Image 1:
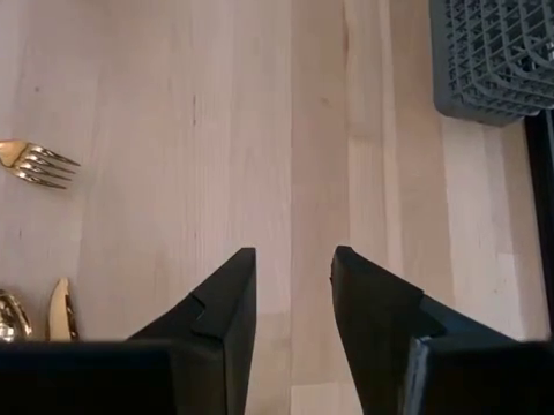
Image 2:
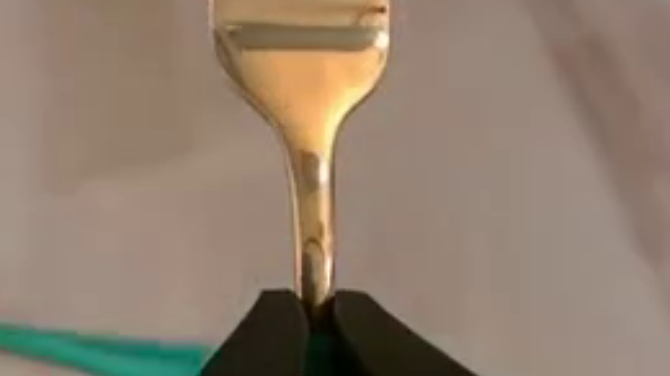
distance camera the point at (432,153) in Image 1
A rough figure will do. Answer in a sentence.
The point at (432,153) in Image 1 sits 33 centimeters from the camera.
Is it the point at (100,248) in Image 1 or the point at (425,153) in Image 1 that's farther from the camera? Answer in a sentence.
Looking at the point at (100,248) in Image 1 and the point at (425,153) in Image 1, the one further back is the point at (425,153) in Image 1.
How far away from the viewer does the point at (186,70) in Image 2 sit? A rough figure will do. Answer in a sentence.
From the lens, the point at (186,70) in Image 2 is about 24 centimeters away.
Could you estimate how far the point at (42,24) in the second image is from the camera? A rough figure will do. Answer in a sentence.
Looking through the camera, the point at (42,24) in the second image is about 26 centimeters away.
